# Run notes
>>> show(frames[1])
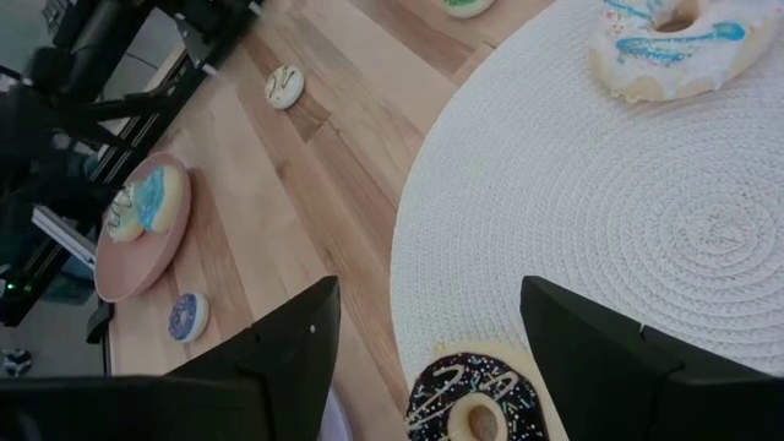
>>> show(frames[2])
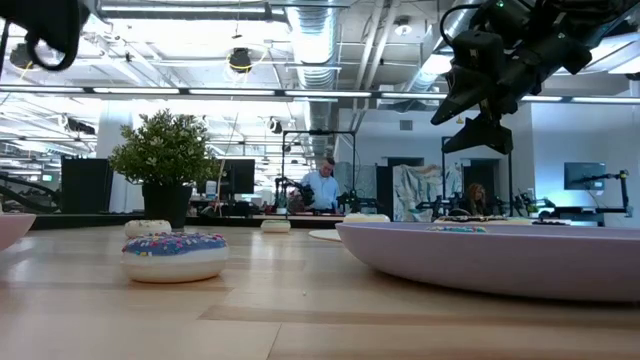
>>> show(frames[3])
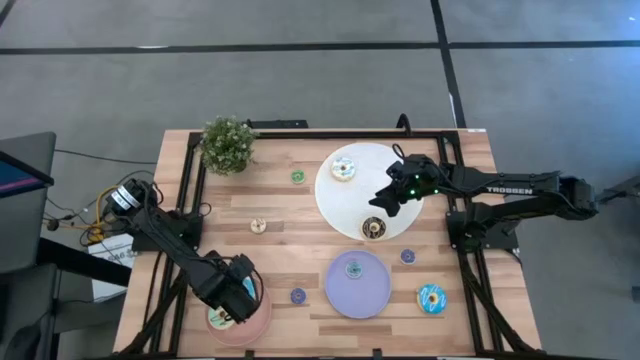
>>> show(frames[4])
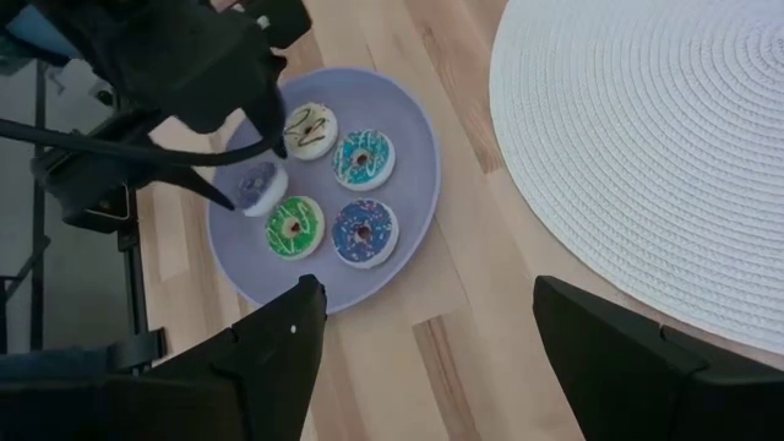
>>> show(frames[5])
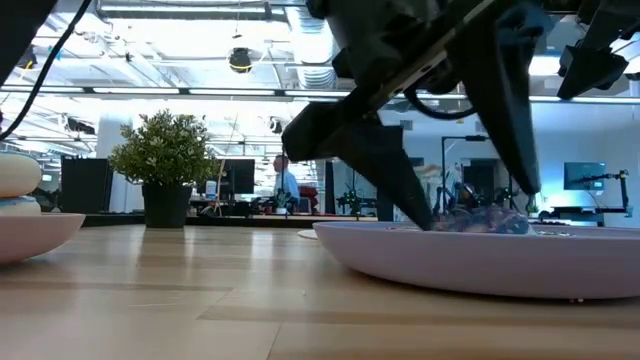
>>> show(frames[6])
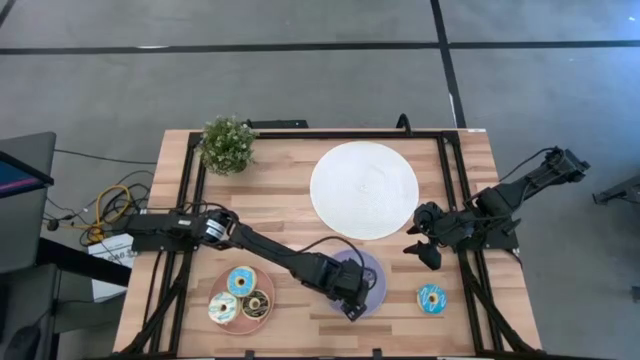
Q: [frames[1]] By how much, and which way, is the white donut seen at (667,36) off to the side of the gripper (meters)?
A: 0.126 m right
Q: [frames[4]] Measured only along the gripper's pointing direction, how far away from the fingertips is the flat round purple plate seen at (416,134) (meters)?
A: Approx. 0.203 m
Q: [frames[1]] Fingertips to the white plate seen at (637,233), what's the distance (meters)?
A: Approx. 0.151 m
